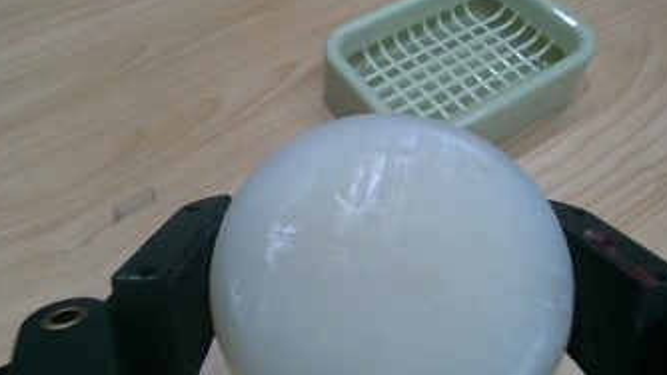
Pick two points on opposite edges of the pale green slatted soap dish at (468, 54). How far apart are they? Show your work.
Physical size ≈ 11.9 cm
Edge pixels: (339, 28), (581, 69)
Size in the image = sqrt((581 - 339)^2 + (69 - 28)^2) = 245 px
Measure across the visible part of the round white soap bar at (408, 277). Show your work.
Physical size ≈ 6.2 cm
Edge pixels: (212, 277), (570, 277)
Size in the image = 570 - 212 = 358 px
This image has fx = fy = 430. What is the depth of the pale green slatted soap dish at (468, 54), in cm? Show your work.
Distance = focal length * physical size / size in the image = 430 * 11.9 / 245 = 20.9 cm
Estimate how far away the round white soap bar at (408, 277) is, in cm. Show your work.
Distance = focal length * physical size / size in the image = 430 * 6.2 / 358 = 7.4 cm
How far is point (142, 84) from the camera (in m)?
0.241
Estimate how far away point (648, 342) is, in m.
0.067
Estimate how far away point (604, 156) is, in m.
0.213
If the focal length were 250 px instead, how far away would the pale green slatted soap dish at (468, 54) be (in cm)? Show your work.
Distance = focal length * physical size / size in the image = 250 * 11.9 / 245 = 12.1 cm
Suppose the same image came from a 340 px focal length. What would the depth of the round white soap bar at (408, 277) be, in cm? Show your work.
Distance = focal length * physical size / size in the image = 340 * 6.2 / 358 = 5.9 cm
